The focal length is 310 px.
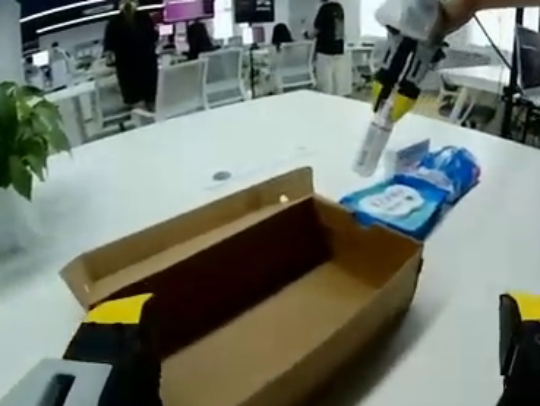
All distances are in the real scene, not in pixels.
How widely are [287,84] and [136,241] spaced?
3.159m

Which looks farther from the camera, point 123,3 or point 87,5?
point 87,5

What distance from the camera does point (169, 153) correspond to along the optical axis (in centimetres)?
78.7

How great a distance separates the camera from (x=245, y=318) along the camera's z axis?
12.84 inches

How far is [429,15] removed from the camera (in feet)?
0.915

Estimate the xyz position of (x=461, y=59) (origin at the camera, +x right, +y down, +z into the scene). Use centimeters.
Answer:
(274.3, -206.6, 350.4)

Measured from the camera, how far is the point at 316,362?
0.202m

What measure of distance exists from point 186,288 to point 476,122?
8.643ft

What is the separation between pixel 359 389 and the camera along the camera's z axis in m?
0.239

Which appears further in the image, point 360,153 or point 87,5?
point 87,5

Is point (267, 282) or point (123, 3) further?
point (123, 3)

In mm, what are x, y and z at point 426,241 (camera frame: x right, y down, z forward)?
(219, 59, 397)

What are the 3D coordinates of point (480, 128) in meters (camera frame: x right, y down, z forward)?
(1.736, -0.590, 2.077)

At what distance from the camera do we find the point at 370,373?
25.1 centimetres

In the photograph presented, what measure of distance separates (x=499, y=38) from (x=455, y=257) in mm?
4976

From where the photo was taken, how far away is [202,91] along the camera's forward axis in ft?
7.278

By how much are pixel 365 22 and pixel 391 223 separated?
6.029m

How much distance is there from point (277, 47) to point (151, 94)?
143.4cm

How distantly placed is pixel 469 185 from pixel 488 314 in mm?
297

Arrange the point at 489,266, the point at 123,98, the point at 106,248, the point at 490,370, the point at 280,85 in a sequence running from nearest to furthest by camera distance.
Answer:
1. the point at 490,370
2. the point at 489,266
3. the point at 106,248
4. the point at 123,98
5. the point at 280,85

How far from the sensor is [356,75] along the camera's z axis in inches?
172.18

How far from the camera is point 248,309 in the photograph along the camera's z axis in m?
0.336

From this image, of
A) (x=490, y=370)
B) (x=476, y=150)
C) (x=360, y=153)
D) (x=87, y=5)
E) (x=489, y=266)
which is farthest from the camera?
(x=87, y=5)
